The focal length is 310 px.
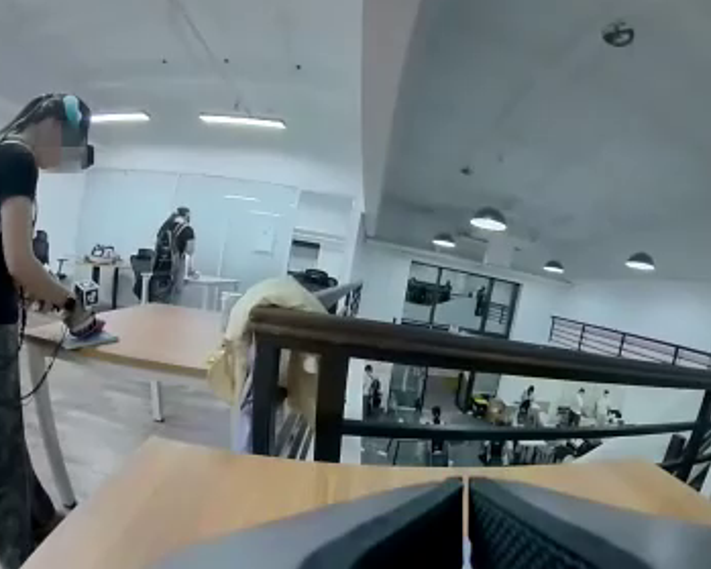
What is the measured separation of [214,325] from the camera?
5.131ft

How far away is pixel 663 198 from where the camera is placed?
119.97 inches

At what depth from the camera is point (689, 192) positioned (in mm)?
2593

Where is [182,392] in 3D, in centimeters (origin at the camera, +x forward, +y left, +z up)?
(262.6, 157.0, -88.2)

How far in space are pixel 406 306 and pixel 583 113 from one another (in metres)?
5.022

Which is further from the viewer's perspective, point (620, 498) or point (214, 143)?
point (214, 143)

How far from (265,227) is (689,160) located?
600.7cm

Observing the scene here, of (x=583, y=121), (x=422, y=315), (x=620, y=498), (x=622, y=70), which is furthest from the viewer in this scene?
(x=422, y=315)

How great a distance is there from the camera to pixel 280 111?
4.571m

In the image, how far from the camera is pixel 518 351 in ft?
2.019

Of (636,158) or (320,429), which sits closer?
(320,429)

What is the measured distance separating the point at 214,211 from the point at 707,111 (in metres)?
6.435

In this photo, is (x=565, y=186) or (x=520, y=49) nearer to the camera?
(x=520, y=49)

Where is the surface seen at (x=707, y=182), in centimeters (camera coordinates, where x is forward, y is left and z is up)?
(222.9, -430.0, 160.3)

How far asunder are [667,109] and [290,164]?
5.076 metres

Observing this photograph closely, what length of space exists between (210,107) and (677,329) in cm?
862.5

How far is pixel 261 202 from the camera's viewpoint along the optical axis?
508.2 centimetres

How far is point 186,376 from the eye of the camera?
95.0cm

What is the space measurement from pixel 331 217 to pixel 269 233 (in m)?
1.006

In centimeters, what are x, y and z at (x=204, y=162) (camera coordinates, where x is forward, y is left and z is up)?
(506.1, 250.9, 198.4)

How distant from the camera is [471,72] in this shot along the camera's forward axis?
2833 mm

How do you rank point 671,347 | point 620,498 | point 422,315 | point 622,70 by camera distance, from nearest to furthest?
point 620,498 < point 622,70 < point 671,347 < point 422,315

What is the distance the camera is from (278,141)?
4.910 metres
